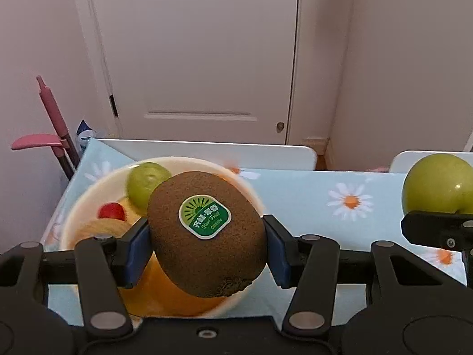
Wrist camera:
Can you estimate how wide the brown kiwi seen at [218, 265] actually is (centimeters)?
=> Somewhere near 4.6 centimeters.
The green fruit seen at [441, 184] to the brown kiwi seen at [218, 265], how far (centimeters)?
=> About 12.7 centimeters.
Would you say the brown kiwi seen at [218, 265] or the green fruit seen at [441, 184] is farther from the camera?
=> The green fruit is the farther one.
